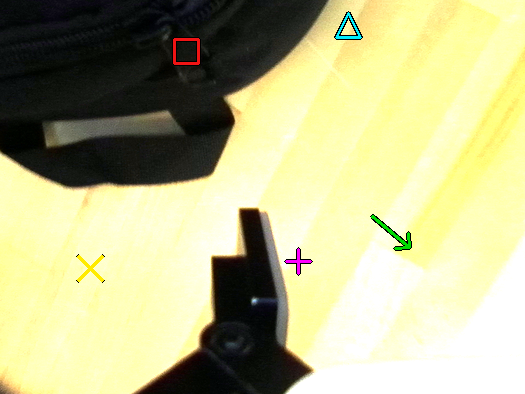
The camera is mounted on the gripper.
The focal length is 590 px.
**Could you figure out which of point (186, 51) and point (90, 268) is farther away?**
Point (90, 268)

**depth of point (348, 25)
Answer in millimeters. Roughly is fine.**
Around 285 mm

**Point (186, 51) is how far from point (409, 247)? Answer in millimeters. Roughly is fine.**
Around 160 mm

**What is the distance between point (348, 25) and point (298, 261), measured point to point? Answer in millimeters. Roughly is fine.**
Around 118 mm

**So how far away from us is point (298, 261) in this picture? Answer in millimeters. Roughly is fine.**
Around 301 mm

